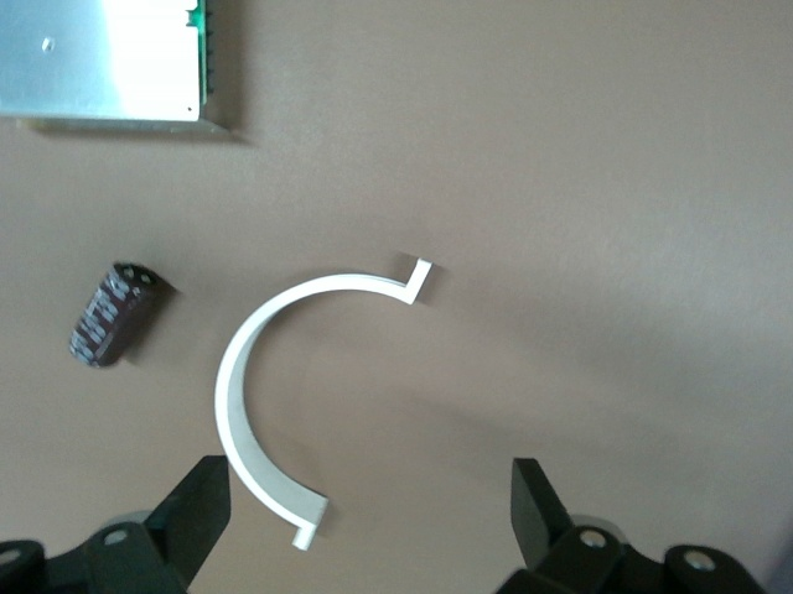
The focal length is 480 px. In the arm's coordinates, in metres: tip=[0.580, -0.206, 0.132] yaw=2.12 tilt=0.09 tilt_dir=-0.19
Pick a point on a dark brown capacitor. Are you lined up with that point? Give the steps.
Dark brown capacitor: at (112, 313)
Spot straight below the gripper: (396, 368)
Gap right in the picture ≈ -0.164 m
Gap up in the picture ≈ 0.042 m
Picture right, in the arm's axes = (cos(yaw), sin(yaw)) = (cos(2.12), sin(2.12)) = (-0.522, 0.853)
Picture up, in the arm's axes = (-sin(yaw), cos(yaw)) = (-0.853, -0.522)
Move = gap right · picture right + gap up · picture up = -0.164 · (-0.522, 0.853) + 0.042 · (-0.853, -0.522) = (0.050, -0.162) m
Goal = tip + move = (0.580, -0.206) + (0.050, -0.162) = (0.630, -0.368) m
Length of the move = √(0.050² + (-0.162)²) = 0.170 m
Lined up (within 0.02 m)? 0.170 ≥ 0.02, so no
